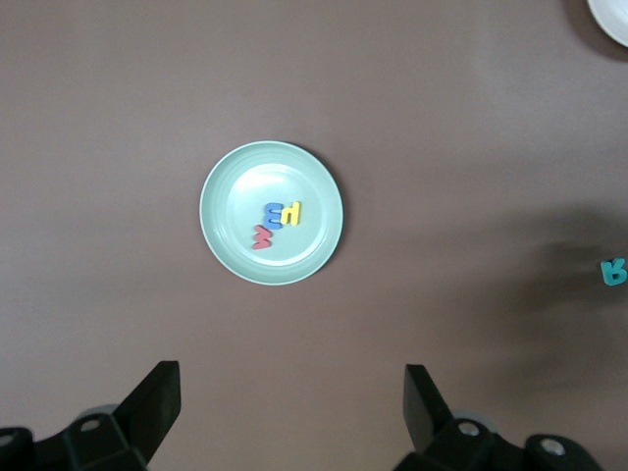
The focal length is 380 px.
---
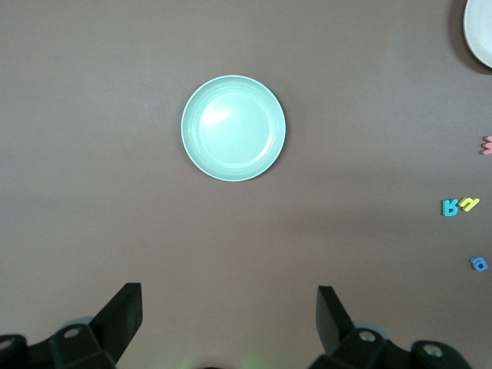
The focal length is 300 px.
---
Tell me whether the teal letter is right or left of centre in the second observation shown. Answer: right
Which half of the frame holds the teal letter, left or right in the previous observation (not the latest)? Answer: right
